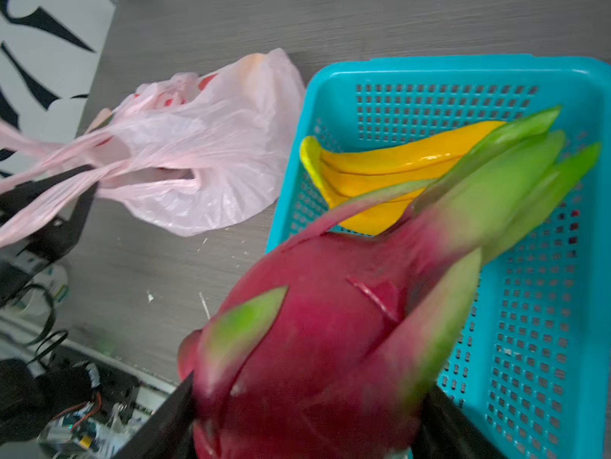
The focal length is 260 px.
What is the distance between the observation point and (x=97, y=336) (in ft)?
1.45

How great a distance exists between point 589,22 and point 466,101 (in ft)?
0.69

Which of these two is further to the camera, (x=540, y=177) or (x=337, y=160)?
(x=337, y=160)

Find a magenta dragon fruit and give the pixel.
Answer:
(313, 337)

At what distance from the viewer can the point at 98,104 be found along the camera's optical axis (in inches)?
22.32

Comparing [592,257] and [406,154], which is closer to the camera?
[592,257]

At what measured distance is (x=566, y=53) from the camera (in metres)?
0.30

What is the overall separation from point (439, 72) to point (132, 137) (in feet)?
1.04

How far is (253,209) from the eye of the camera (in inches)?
11.94

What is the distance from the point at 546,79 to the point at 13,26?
875 mm

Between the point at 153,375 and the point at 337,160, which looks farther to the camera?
the point at 153,375

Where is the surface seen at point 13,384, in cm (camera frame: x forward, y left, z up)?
(31.3, 35.7, -17.7)

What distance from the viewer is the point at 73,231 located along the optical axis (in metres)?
0.27

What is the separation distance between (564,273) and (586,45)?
0.28 metres

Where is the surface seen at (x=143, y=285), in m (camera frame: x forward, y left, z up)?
(0.434, 0.273, -0.088)

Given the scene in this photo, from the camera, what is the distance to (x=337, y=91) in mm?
287

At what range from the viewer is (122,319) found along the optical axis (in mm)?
434

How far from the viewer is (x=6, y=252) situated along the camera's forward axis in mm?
223
